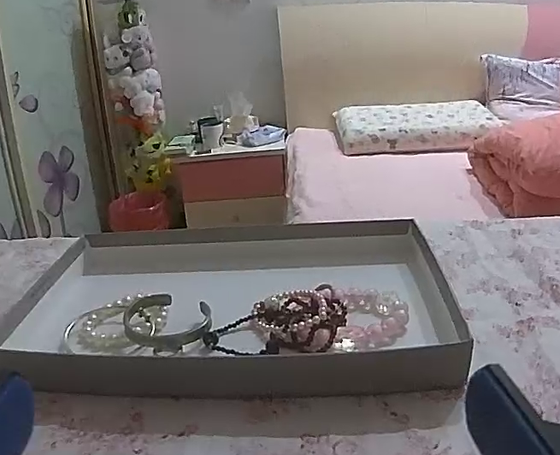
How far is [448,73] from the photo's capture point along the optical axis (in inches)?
88.96

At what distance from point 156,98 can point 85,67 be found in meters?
0.388

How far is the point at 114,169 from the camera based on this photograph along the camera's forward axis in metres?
2.480

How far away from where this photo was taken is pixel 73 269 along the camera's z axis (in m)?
0.479

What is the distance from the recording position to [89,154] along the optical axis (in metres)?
2.294

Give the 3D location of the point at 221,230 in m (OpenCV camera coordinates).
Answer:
(-0.057, 0.003, 0.504)

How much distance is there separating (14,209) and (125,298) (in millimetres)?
1449

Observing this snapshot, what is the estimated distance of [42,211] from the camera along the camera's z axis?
1.805m

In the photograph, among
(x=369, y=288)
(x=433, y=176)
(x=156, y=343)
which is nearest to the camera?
(x=156, y=343)

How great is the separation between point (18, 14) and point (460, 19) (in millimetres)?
1874

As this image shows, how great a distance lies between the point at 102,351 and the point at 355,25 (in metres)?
2.160

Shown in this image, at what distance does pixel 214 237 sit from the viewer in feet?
1.653

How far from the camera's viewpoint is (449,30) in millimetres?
2205

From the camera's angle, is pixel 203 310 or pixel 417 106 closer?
pixel 203 310

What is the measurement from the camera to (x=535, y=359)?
325 millimetres

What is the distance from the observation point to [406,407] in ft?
0.984

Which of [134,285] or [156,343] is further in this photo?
[134,285]

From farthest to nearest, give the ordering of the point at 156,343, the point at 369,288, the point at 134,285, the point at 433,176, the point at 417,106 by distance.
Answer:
the point at 417,106 → the point at 433,176 → the point at 134,285 → the point at 369,288 → the point at 156,343

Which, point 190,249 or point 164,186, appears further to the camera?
point 164,186

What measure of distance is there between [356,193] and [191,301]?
1.188m

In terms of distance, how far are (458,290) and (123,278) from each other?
0.308m

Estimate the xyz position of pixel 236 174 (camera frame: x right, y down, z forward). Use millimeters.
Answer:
(-180, -219, 2177)

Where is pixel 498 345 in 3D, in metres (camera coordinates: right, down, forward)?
(0.157, 0.084, 0.346)
